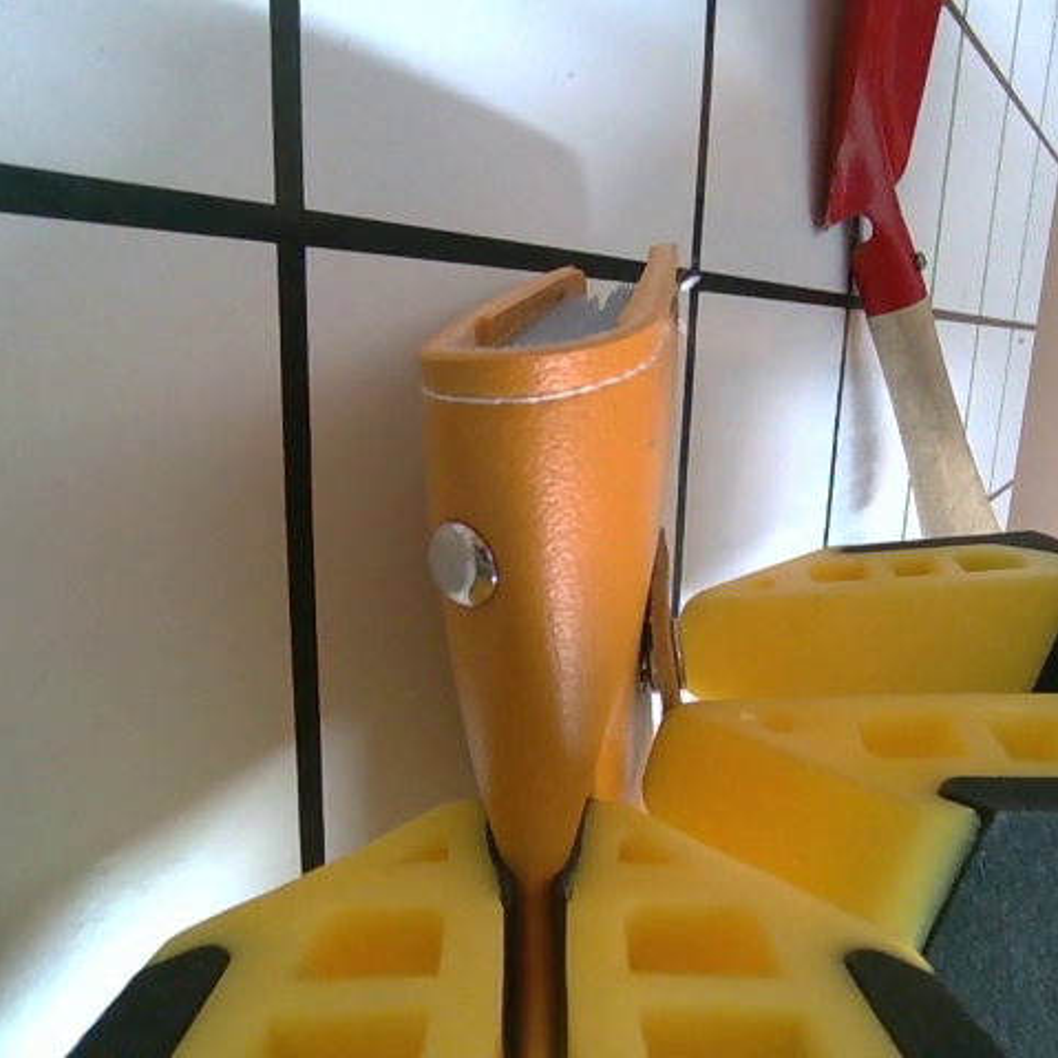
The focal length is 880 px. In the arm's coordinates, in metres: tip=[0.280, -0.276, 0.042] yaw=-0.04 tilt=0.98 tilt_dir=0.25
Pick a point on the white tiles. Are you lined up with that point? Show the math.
White tiles: at (43, 438)
Spot straight below the gripper: (324, 765)
Gap right in the image ≈ -0.030 m
Gap up in the image ≈ 0.046 m
Image right, in the arm's axes = (cos(yaw), sin(yaw)) = (cos(-0.04), sin(-0.04)) = (0.999, -0.040)
Image up, in the arm's axes = (-sin(yaw), cos(yaw)) = (0.040, 0.999)
Move = gap right × image right + gap up × image up = -0.030 × (0.999, -0.040) + 0.046 × (0.040, 0.999) = (-0.028, 0.047) m
New position = tip + move = (0.280, -0.276) + (-0.028, 0.047) = (0.252, -0.229) m
Distance to move = √((-0.028)² + 0.047²) = 0.055 m
Lined up (within 0.02 m)? 0.055 ≥ 0.02, so no
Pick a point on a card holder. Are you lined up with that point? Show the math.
Card holder: at (548, 529)
Spot straight below the gripper: (324, 765)
Gap right in the image ≈ -0.017 m (as if seen from straight overhead; perspective puts the point's pixel right of the landing spot)
Gap up in the image ≈ 0.040 m
Image right, in the arm's axes = (cos(yaw), sin(yaw)) = (cos(-0.04), sin(-0.04)) = (0.999, -0.040)
Image up, in the arm's axes = (-sin(yaw), cos(yaw)) = (0.040, 0.999)
Move = gap right × image right + gap up × image up = -0.017 × (0.999, -0.040) + 0.040 × (0.040, 0.999) = (-0.015, 0.041) m
New position = tip + move = (0.280, -0.276) + (-0.015, 0.041) = (0.265, -0.235) m
Distance to move = √((-0.015)² + 0.041²) = 0.044 m
Lined up (within 0.02 m)? 0.044 ≥ 0.02, so no
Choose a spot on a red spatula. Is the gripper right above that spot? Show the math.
Red spatula: at (893, 219)
Spot straight below the gripper: (324, 765)
Gap right in the image ≈ 0.193 m
Gap up in the image ≈ 0.085 m
Image right, in the arm's axes = (cos(yaw), sin(yaw)) = (cos(-0.04), sin(-0.04)) = (0.999, -0.040)
Image up, in the arm's axes = (-sin(yaw), cos(yaw)) = (0.040, 0.999)
Move = gap right × image right + gap up × image up = 0.193 × (0.999, -0.040) + 0.085 × (0.040, 0.999) = (0.196, 0.077) m
New position = tip + move = (0.280, -0.276) + (0.196, 0.077) = (0.476, -0.199) m
Distance to move = √(0.196² + 0.077²) = 0.211 m
Lined up (within 0.02 m)? 0.211 ≥ 0.02, so no
